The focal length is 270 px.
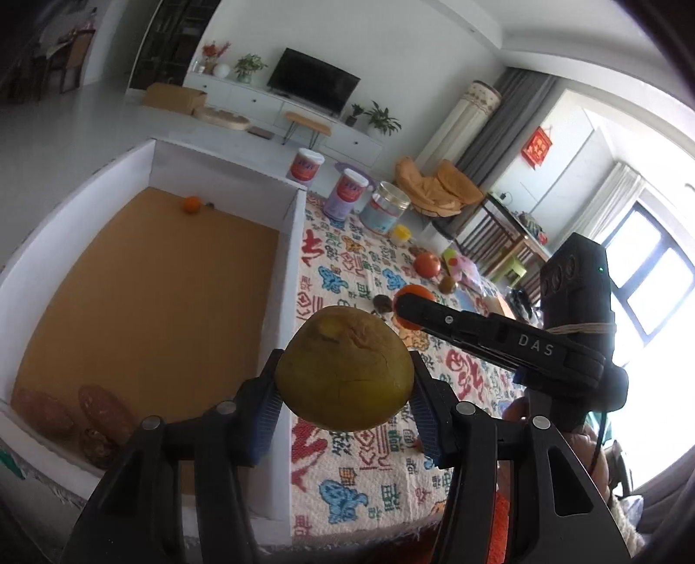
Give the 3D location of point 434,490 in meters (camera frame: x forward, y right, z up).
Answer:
(0.286, 0.129, -0.290)

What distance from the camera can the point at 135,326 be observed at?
241mm

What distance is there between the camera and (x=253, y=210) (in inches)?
17.97

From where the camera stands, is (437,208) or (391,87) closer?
(437,208)

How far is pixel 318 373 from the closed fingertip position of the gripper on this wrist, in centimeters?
4.6

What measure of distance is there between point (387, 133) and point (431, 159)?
1.868 feet

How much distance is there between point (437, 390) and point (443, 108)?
11.025 ft

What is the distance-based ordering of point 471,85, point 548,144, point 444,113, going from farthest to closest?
point 444,113 → point 471,85 → point 548,144

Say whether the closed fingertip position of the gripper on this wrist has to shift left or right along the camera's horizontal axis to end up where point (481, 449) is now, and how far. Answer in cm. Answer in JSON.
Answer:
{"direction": "right", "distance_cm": 3.8}

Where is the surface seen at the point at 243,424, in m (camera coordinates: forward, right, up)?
(0.071, -0.031, -0.042)

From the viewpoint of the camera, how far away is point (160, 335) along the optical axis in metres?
0.255

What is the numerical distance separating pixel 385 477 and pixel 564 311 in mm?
281

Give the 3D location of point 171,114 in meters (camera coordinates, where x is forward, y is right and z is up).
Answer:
(1.780, -1.672, 1.678)

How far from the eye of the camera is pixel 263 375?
3.77 inches

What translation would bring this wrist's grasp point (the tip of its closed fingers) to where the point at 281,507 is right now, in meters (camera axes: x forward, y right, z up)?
(0.005, -0.043, -0.118)

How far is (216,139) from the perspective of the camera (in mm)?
1818

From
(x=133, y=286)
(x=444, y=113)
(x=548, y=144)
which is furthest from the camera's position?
(x=444, y=113)

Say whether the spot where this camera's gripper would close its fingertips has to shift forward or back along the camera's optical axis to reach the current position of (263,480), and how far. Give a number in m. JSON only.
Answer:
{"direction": "forward", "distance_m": 0.023}

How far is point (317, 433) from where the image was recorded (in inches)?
11.18

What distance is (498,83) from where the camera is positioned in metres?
2.080

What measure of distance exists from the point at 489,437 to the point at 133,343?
32.6 cm

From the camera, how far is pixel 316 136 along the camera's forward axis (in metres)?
2.473

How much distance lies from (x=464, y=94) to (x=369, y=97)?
109.4 cm

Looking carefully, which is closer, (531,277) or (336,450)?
(336,450)

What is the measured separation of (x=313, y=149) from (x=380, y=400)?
9.716ft

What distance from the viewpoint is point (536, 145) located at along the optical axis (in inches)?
75.65

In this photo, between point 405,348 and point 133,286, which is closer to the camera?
point 405,348
